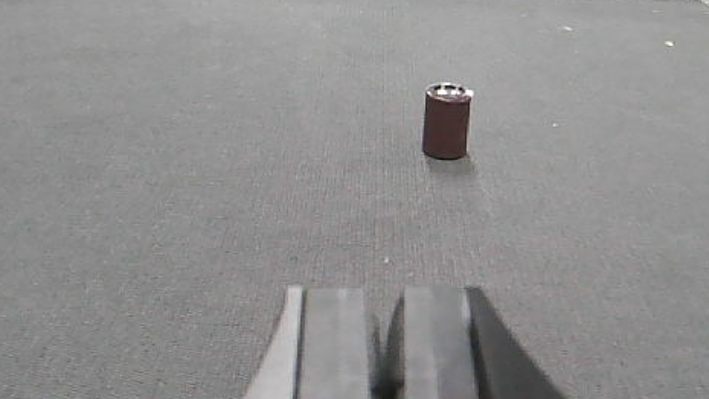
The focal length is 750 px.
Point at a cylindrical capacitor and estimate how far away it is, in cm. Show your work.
Pixel: (447, 121)
Edge pixels: (443, 159), (449, 83)
Apparent span = √((449 - 443)² + (159 - 83)²) = 76 px
True span ≈ 4.8 cm
Depth = focal length × true span / apparent span = 750 × 4.8 / 76 = 47.4 cm
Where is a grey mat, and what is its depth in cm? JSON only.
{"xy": [124, 178], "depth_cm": 43.0}
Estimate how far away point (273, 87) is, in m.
0.56
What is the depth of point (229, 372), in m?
0.30
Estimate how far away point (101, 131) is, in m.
0.48
